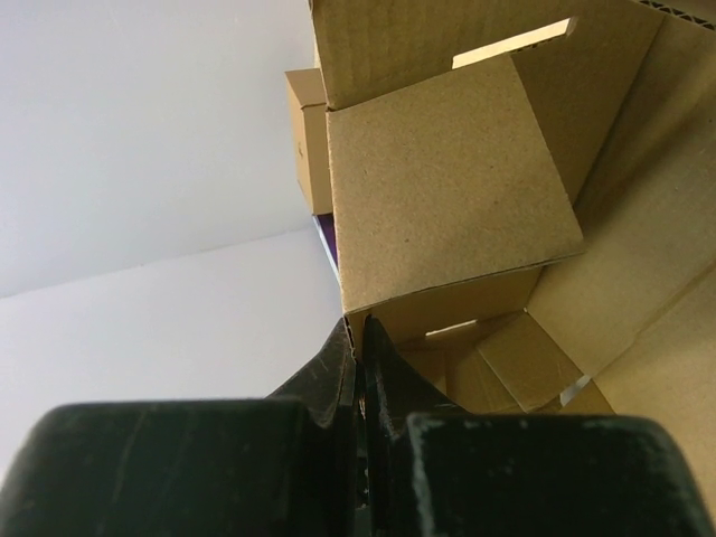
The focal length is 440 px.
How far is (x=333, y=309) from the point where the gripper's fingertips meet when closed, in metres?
0.81

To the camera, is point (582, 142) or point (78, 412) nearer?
point (78, 412)

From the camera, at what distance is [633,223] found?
163 mm

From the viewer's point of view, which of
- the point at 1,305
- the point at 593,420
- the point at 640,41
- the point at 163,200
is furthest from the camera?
the point at 1,305

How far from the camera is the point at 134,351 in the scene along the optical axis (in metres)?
0.87

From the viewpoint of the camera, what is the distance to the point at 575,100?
0.14 metres

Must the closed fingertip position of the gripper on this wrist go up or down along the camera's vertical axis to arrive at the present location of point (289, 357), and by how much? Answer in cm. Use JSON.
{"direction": "down", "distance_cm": 14.9}

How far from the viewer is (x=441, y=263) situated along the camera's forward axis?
0.335 ft

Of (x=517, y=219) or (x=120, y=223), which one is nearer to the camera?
(x=517, y=219)

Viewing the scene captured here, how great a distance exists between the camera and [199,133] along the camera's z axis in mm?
684

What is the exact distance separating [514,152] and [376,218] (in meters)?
0.04

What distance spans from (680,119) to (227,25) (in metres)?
0.56

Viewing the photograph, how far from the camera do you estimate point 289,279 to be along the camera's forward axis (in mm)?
973

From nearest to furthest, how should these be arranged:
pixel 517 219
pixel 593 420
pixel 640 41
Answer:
pixel 593 420 < pixel 517 219 < pixel 640 41

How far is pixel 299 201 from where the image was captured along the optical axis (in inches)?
36.54

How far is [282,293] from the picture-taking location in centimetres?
95.6

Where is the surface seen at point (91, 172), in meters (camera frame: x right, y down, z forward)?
(-0.431, -0.160, 0.680)

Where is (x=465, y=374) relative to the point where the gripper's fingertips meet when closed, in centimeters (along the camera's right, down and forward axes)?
(5.4, 3.4, 8.3)

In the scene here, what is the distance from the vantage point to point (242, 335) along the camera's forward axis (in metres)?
0.91

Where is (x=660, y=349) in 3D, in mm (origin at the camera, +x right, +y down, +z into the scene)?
(114, 29, 169)

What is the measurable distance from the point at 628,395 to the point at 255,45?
0.59 metres

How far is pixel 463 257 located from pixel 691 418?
0.430 feet

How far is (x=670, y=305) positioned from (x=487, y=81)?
109 mm

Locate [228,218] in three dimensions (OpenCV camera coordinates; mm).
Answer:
(-284, -116, 902)

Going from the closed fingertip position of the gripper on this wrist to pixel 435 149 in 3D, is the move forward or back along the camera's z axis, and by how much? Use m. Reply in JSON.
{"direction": "back", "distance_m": 0.035}

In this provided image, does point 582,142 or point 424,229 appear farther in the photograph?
point 582,142

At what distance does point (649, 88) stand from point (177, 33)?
22.21 inches
